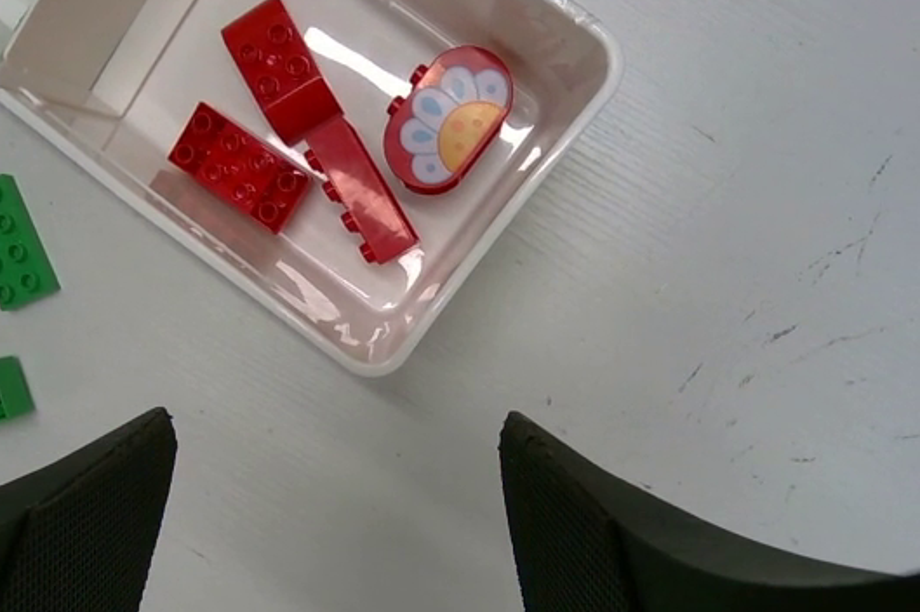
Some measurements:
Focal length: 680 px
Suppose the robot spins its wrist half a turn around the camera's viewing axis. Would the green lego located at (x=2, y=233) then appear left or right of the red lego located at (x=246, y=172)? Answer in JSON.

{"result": "right"}

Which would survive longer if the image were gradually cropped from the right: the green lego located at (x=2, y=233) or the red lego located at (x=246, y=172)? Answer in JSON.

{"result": "the green lego"}

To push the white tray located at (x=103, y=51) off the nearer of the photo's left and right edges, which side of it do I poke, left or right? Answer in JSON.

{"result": "right"}

